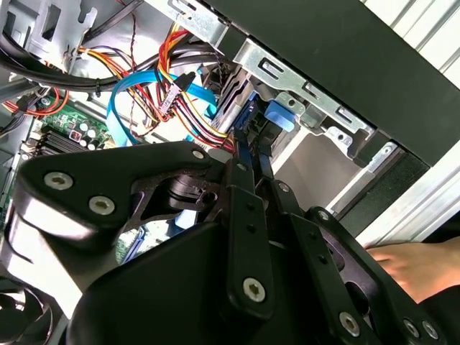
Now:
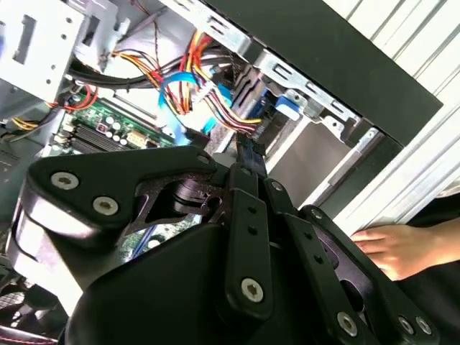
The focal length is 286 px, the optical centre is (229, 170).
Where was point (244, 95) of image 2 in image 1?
[230, 100]
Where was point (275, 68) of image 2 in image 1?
[262, 64]
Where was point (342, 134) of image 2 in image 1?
[350, 149]
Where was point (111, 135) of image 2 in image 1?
[86, 144]
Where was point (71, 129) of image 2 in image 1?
[39, 137]
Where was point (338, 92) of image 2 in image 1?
[344, 96]
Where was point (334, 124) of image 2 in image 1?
[340, 137]
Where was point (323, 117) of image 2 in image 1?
[325, 128]
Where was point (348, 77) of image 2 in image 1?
[358, 77]
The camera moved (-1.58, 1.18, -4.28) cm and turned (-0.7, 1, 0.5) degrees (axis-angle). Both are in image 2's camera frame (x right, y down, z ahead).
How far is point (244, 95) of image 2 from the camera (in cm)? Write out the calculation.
In image 1: (230, 100)
Lens distortion: small
Corrected for the turn = (230, 100) rotated by (0.7, -1, -0.5) degrees = (224, 96)
Disparity in x = 224 - 244 = -20 px
Pixels from centre = 224 - 229 = -5 px
Depth = (focal length * move right - pixels from centre * move ahead) / disparity = (286 * (-1.58) - (-5) * (-4.28)) / (-20) = (-451.88 - 21.4) / (-20) = -473.28 / (-20) = 23.7 cm
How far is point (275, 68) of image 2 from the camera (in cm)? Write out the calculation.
In image 1: (262, 64)
Lens distortion: small
Corrected for the turn = (262, 64) rotated by (0.7, -1, -0.5) degrees = (256, 60)
Disparity in x = 256 - 275 = -19 px
Pixels from centre = 256 - 229 = 27 px
Depth = (focal length * move right - pixels from centre * move ahead) / disparity = (286 * (-1.58) - 27 * (-4.28)) / (-19) = (-451.88 - (-115.56)) / (-19) = -336.32 / (-19) = 17.7 cm
